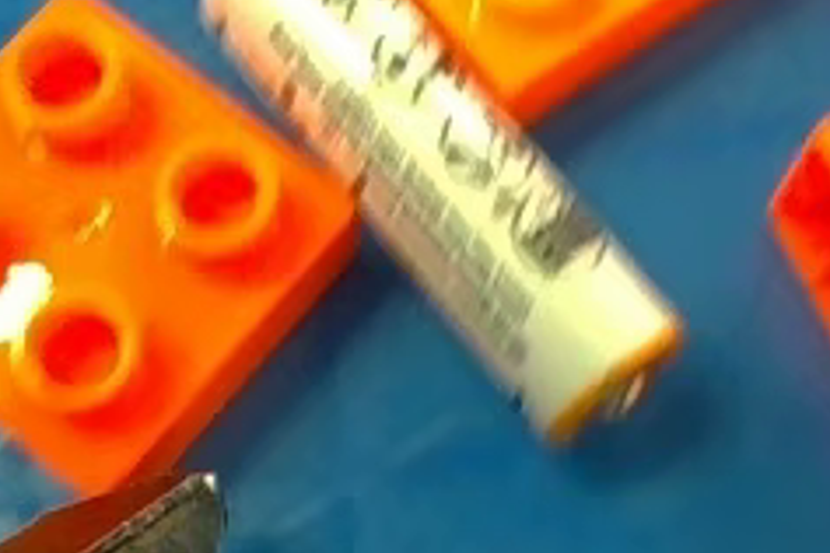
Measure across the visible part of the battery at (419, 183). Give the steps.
True span ≈ 1.4 cm
Edge pixels: (368, 225), (504, 114)
Span in the image = √((504 − 368)² + (225 − 114)²) = 176 px
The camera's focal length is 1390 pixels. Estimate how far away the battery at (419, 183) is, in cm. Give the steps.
Depth = focal length × true span / span in the image = 1390 × 1.4 / 176 = 11.1 cm
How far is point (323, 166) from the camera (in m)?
0.12
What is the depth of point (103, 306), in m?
0.11
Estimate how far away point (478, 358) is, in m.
0.12
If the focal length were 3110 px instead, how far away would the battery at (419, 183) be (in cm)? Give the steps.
Depth = focal length × true span / span in the image = 3110 × 1.4 / 176 = 24.7 cm
